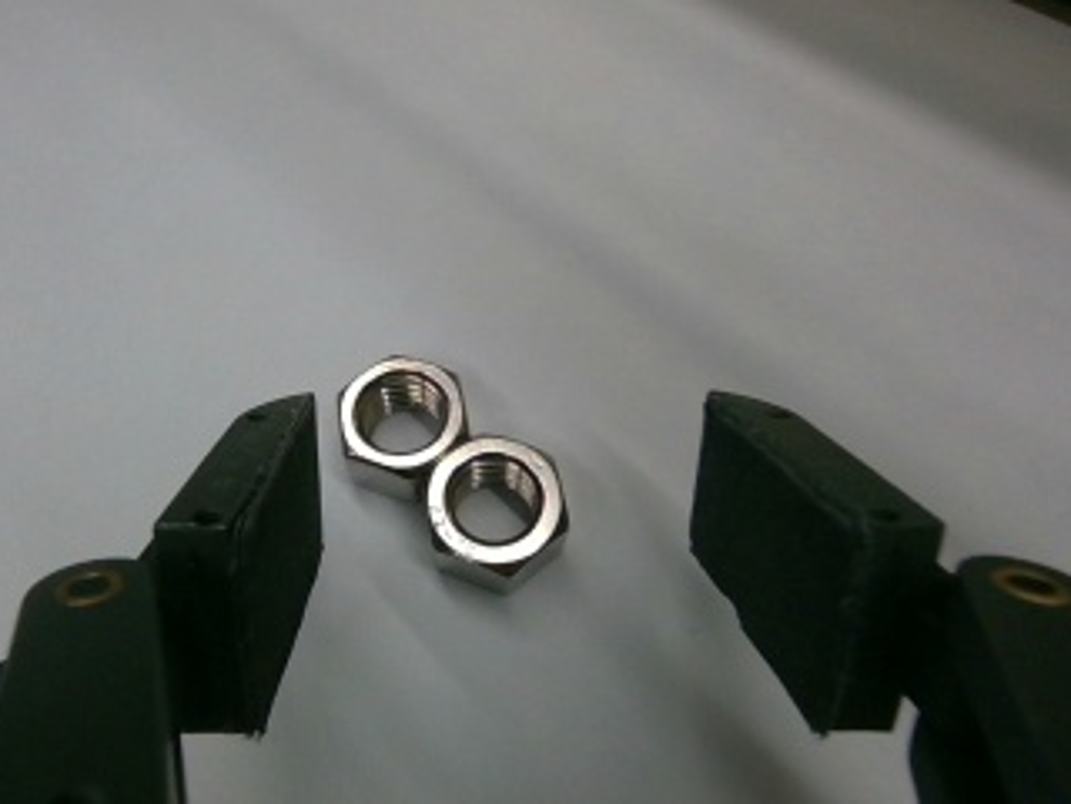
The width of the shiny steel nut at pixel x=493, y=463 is 0.8 inches.
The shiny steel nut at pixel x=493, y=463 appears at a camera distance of 4.6 inches.
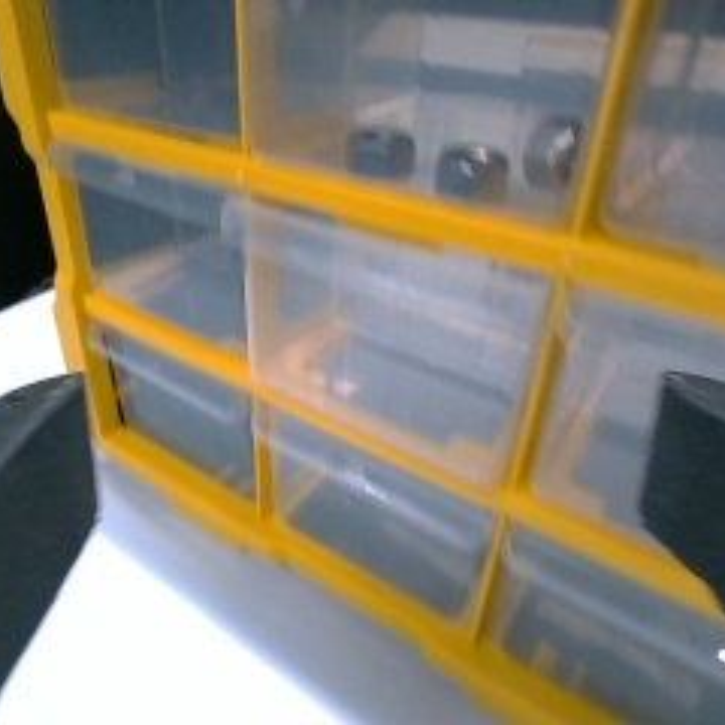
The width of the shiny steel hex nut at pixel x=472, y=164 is 0.8 inches.
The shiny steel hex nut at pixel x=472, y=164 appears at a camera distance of 7.5 inches.
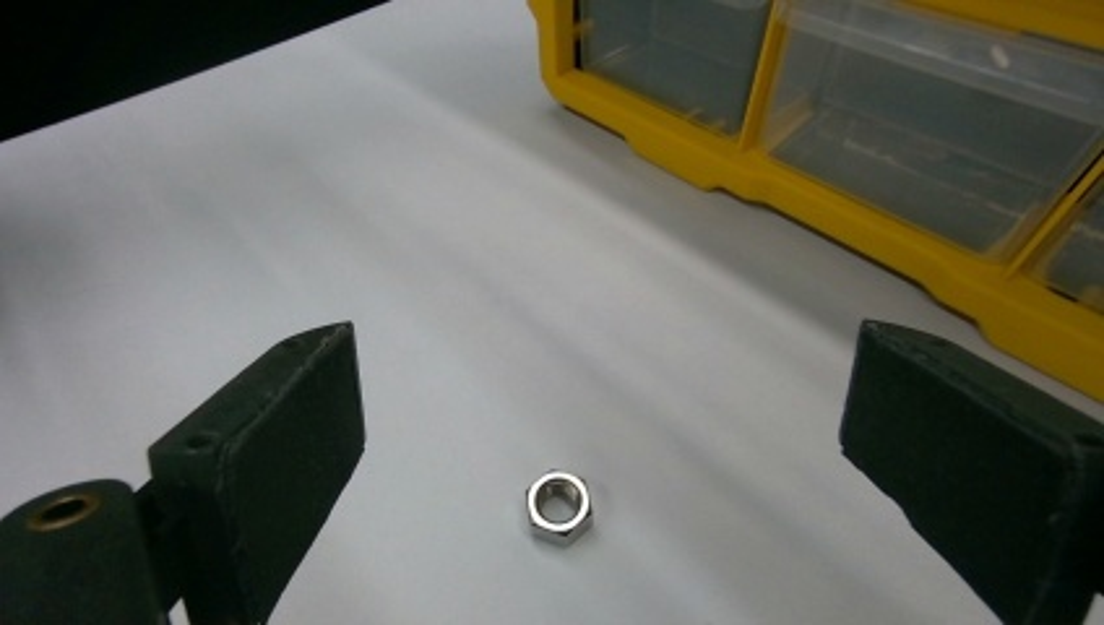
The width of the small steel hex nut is 0.8 inches.
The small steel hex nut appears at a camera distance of 7.6 inches.
